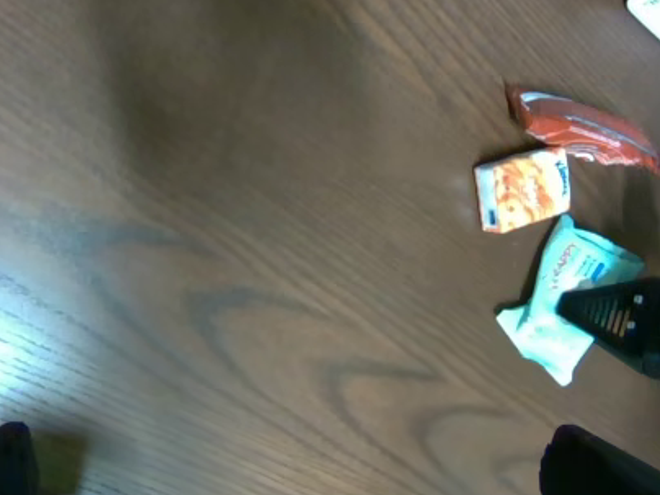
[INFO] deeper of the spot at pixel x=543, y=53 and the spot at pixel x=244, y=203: spot at pixel x=543, y=53
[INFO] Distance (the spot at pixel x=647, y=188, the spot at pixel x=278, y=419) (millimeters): 410
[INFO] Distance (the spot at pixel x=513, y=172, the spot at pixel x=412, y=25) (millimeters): 135
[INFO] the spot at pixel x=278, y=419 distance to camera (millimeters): 378
